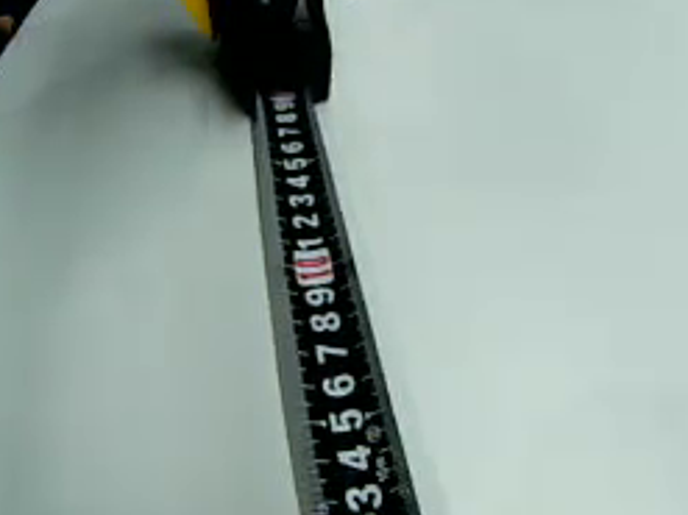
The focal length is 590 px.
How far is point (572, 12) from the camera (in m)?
0.293
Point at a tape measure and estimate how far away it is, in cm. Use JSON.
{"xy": [360, 505], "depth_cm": 12.9}
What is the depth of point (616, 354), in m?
0.164
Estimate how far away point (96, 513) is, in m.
0.137
